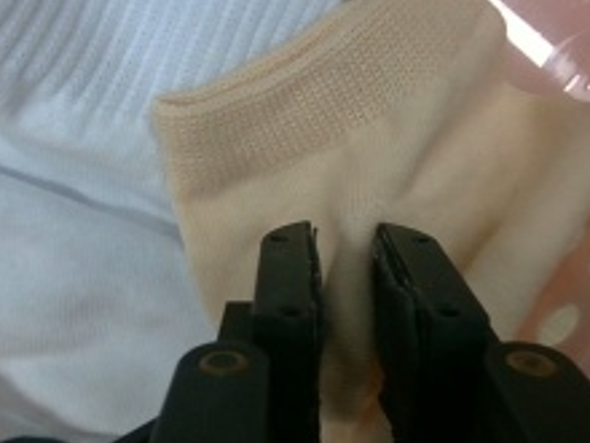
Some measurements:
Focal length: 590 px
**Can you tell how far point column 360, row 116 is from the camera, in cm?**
10.9 centimeters.

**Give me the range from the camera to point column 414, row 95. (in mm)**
107 millimeters.

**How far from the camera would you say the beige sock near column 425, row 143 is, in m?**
0.108 meters.

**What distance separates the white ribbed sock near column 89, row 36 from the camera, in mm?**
103 millimeters.

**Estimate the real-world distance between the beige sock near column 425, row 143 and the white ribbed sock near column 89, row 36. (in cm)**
6.3 centimeters.

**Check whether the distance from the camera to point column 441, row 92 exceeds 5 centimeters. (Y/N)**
Y.

